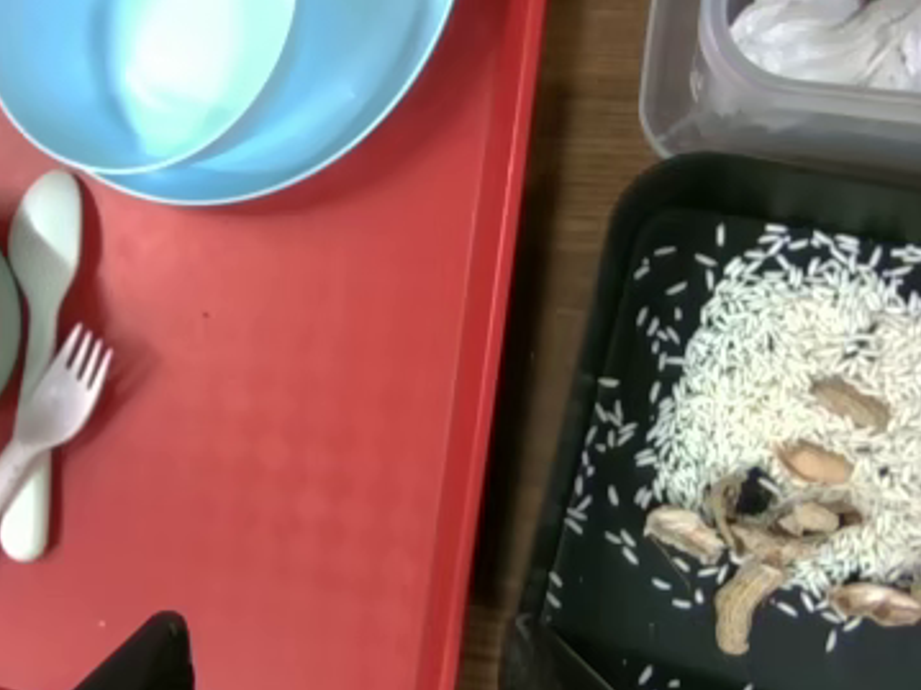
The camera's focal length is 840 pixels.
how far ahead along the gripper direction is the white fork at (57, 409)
Around 215 millimetres to go.
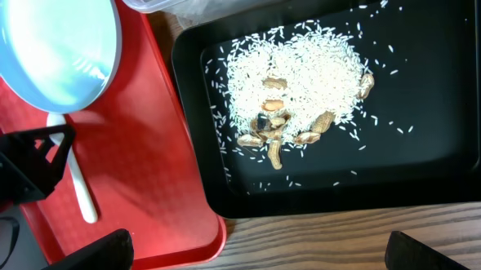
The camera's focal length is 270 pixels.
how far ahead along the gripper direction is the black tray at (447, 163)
Around 146 millimetres to go.
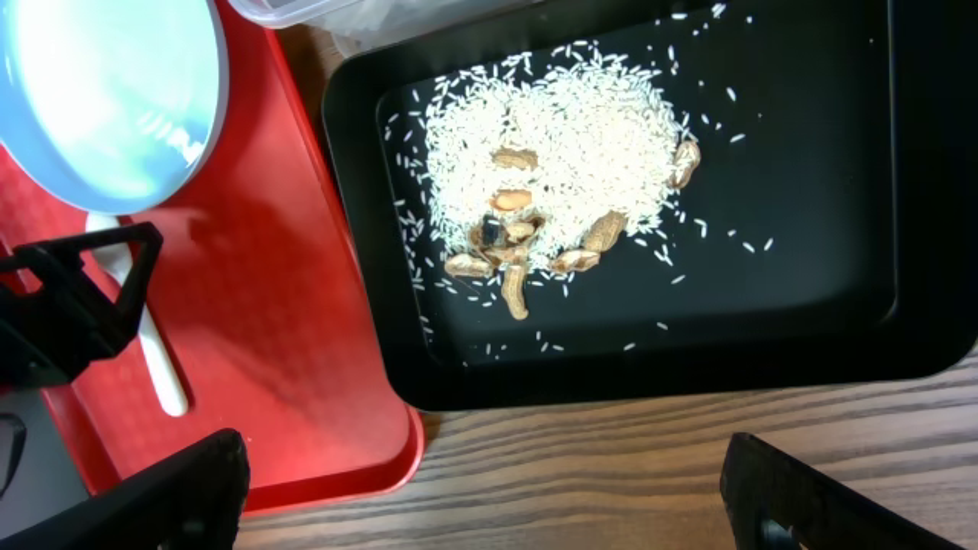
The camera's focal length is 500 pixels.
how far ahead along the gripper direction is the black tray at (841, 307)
Around 145 millimetres to go.
